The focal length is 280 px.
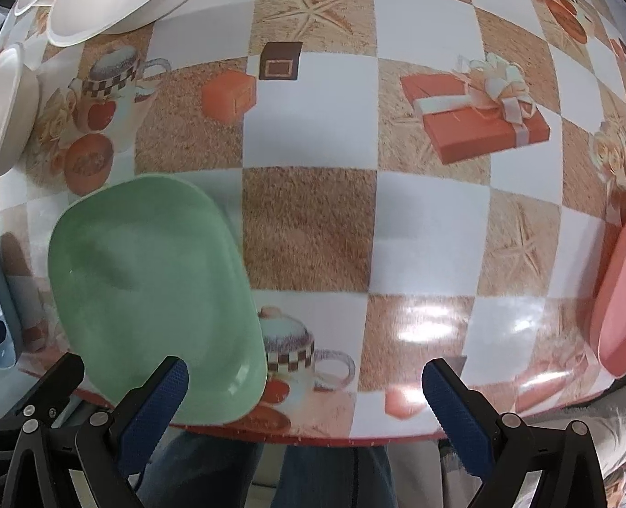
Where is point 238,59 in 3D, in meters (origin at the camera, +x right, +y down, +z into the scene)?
(-0.047, -0.129, 0.150)

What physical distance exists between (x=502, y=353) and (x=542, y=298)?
0.186ft

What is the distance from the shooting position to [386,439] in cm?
20.7

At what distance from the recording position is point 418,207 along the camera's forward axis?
16.7 cm

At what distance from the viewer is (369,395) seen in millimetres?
197

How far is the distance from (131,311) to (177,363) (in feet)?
0.411

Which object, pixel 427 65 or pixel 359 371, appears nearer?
pixel 427 65

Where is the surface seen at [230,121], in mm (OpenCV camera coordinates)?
(-50, -84, 160)

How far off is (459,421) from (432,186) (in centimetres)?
13.6

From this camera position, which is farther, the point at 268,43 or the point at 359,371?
the point at 359,371

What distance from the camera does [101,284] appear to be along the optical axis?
180 mm

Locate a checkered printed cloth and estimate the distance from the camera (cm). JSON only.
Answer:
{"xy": [310, 221], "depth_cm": 17.2}

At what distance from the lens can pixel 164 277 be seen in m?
0.181

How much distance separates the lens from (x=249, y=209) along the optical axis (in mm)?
172

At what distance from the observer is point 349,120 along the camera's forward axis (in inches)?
6.22

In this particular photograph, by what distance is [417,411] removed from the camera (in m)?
0.200

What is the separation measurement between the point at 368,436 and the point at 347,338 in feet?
0.340
